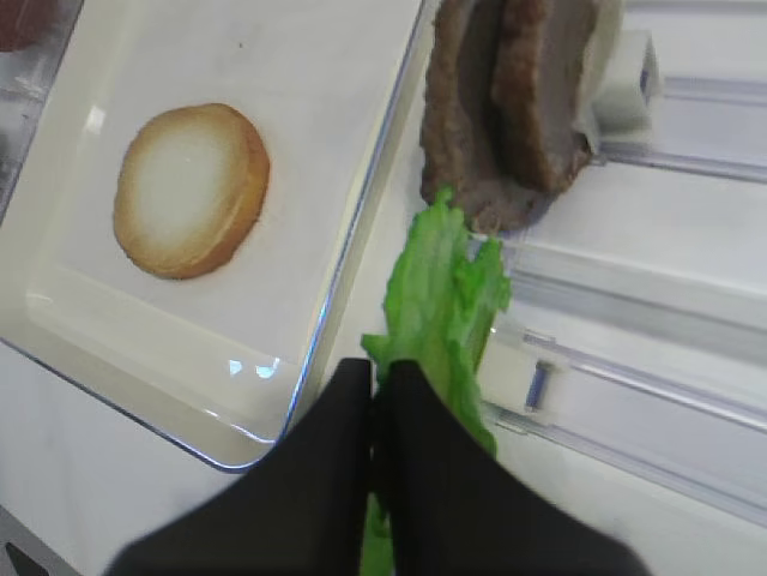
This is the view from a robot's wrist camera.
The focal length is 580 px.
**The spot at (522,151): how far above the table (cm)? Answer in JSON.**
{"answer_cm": 6.9}

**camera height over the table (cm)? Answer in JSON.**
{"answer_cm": 23.0}

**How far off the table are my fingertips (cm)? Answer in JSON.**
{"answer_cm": 11.9}

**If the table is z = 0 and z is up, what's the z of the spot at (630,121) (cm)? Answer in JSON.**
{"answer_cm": 1.9}

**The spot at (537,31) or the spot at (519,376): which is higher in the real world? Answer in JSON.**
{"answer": "spot at (537,31)"}

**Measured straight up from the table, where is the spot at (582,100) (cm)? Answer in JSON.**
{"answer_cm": 5.0}

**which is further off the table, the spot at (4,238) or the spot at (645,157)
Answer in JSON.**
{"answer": "spot at (4,238)"}

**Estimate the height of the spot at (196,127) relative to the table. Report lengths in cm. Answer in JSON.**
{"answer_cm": 1.9}

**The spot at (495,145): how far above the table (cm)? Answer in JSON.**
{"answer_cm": 6.3}

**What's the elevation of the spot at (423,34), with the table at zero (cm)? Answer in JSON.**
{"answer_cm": 0.0}

